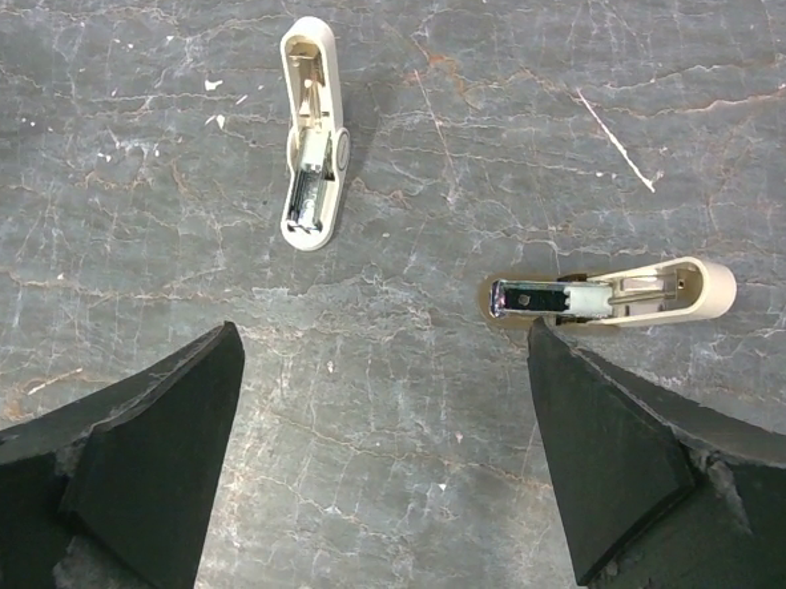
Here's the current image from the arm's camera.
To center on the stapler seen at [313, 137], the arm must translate left.
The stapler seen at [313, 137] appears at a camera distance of 30.0 cm.
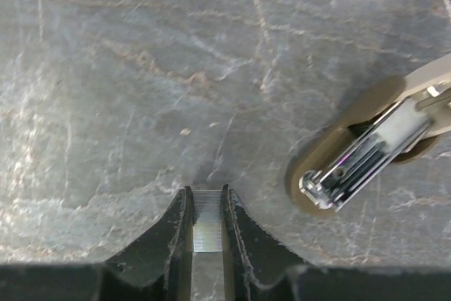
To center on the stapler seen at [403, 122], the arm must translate right.
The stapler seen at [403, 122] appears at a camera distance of 14.5 cm.
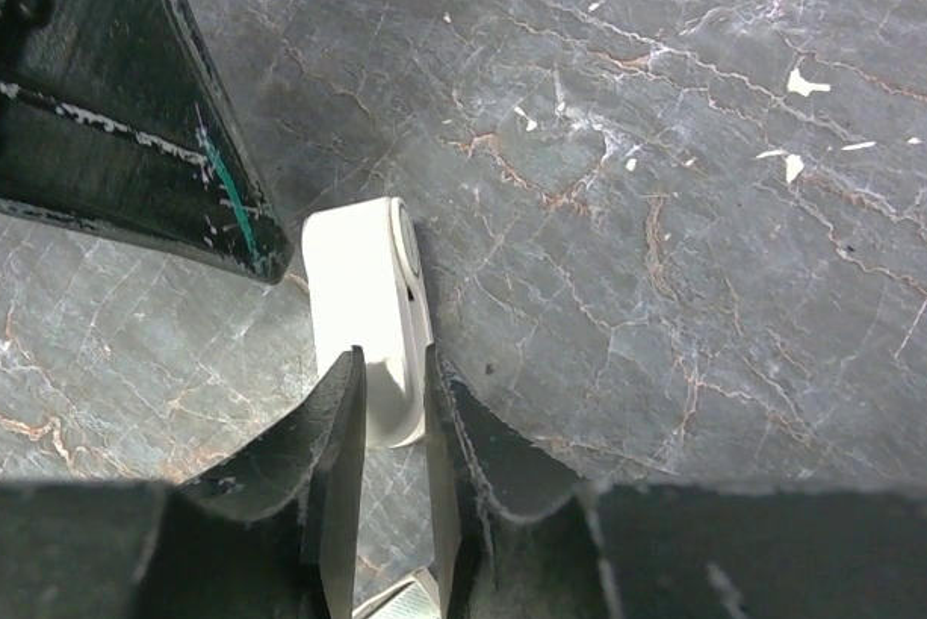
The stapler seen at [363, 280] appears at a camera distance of 16.4 cm.
